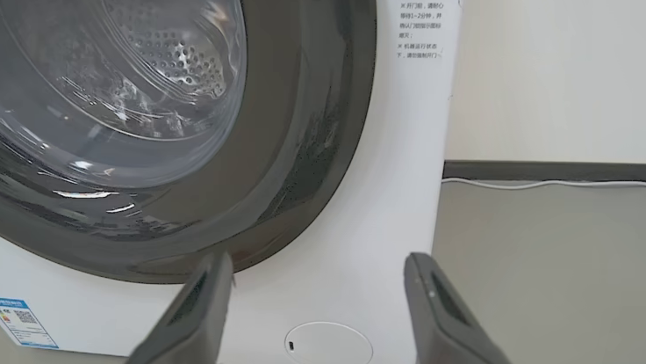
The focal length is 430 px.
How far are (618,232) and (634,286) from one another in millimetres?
145

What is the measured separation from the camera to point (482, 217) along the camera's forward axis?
2.721 ft

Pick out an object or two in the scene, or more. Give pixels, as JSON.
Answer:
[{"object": "white cable", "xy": [627, 183]}]

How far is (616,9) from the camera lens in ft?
2.328

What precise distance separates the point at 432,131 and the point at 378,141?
0.043m

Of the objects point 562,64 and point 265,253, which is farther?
point 562,64

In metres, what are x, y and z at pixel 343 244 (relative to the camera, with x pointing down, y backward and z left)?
(0.061, -0.417, -0.019)

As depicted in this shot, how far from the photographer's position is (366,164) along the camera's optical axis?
0.373 metres

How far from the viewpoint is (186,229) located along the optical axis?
39.1cm

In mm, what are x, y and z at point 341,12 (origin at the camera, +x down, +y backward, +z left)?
(-108, -291, -11)

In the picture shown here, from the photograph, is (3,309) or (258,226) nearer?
(258,226)

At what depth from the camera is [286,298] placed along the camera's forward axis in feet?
1.524

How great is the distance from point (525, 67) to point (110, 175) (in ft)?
2.242

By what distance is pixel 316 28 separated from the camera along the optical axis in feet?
0.977

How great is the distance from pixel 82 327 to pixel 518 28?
0.792 m

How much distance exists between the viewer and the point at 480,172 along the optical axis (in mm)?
889

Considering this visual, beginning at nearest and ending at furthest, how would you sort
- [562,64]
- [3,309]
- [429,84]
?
[429,84] < [3,309] < [562,64]

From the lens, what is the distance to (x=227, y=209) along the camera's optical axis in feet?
1.239
